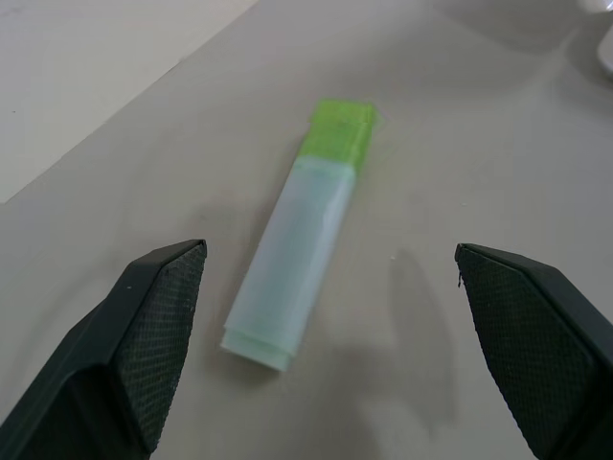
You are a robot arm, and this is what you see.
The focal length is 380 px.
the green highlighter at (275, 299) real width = 2.7 cm.
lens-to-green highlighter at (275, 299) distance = 12.9 cm.
